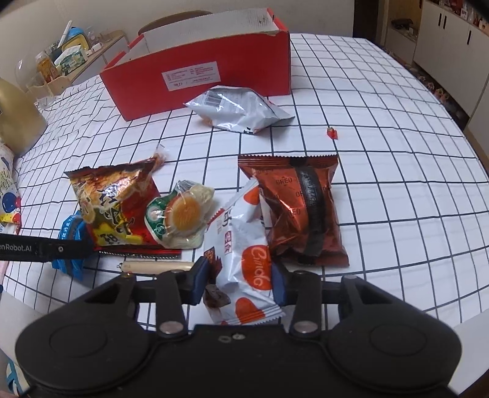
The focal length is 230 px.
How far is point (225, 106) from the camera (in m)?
0.270
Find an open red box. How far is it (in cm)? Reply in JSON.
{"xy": [196, 76], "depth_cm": 27.7}
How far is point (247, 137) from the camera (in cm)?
27.1
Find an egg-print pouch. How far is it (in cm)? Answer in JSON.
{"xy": [180, 214], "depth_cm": 18.9}
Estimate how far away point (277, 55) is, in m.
0.249
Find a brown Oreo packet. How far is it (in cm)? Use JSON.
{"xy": [299, 214], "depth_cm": 15.1}
